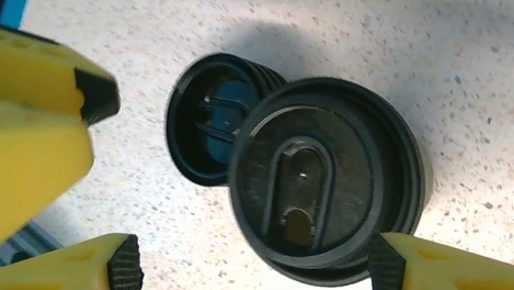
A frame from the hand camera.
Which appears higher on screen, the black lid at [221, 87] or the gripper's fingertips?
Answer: The black lid at [221, 87]
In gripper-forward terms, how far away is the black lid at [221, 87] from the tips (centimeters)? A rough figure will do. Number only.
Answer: 21
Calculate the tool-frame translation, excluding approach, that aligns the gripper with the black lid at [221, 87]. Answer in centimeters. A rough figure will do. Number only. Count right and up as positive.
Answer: (-2, -6)
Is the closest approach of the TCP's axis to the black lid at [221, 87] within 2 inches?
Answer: No
